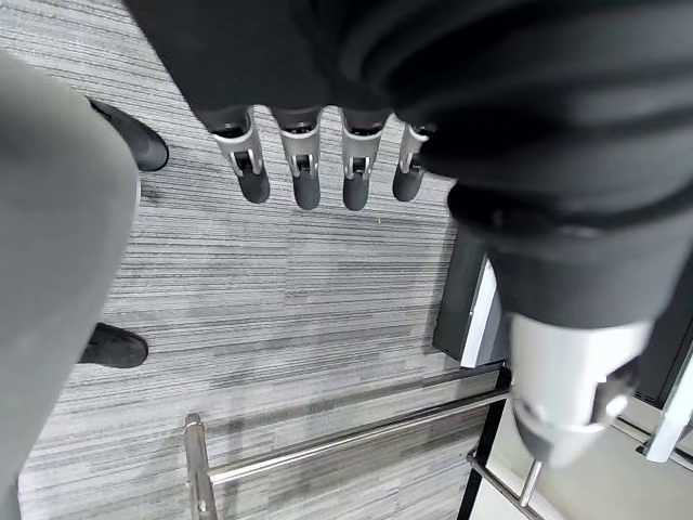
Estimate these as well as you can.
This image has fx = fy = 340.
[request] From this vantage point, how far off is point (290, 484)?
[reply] ~876 millimetres.
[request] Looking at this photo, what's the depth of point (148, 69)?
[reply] ~495 millimetres.
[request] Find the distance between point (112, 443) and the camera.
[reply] ~631 millimetres.
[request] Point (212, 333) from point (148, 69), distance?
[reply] ~440 millimetres.
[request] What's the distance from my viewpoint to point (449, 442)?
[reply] ~1167 millimetres.
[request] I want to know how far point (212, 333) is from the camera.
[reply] ~657 millimetres.
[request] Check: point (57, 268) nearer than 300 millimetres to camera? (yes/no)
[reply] Yes.
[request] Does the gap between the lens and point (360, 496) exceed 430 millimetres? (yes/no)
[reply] Yes.
